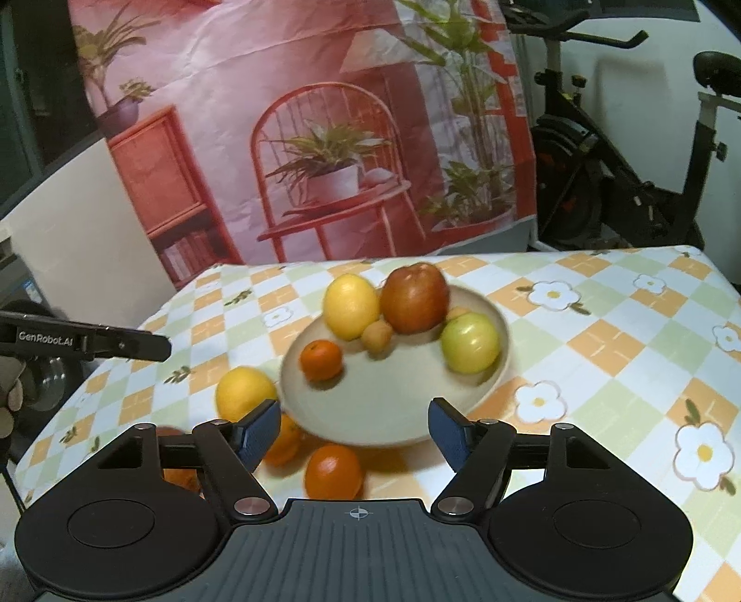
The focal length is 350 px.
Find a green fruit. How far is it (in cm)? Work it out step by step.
Pixel: (469, 339)
Endpoints: (459, 316), (481, 371)
Span in pixels = √((481 − 459)² + (371 − 316)²) = 59 px
True span ≈ 4.5 cm
Distance = focal length × true span ÷ span in pixels = 350 × 4.5 ÷ 59 = 26.7 cm
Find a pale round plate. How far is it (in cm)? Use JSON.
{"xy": [376, 404], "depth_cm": 26.6}
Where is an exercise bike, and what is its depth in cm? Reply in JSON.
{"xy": [590, 189], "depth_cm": 90.9}
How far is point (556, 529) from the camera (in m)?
0.045
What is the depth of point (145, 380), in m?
0.399
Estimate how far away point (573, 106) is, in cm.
79.9
